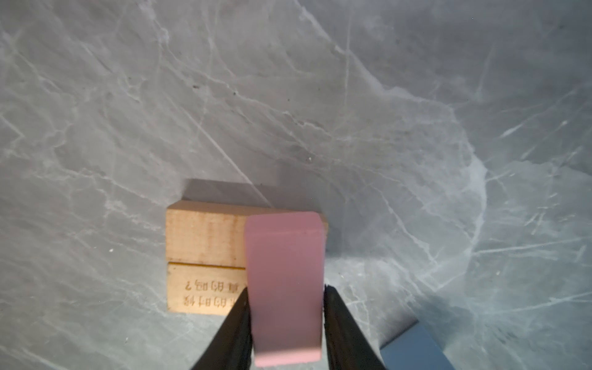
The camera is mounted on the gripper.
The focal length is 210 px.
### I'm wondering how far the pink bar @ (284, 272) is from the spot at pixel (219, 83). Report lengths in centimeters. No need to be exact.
8 centimeters

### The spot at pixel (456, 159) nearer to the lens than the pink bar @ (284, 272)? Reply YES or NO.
NO

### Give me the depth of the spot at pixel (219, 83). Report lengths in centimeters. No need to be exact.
10 centimeters

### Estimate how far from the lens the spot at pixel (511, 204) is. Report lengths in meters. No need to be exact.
0.11 meters

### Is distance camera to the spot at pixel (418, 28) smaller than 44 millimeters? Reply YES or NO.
NO

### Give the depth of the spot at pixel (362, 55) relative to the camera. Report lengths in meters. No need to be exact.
0.10 meters

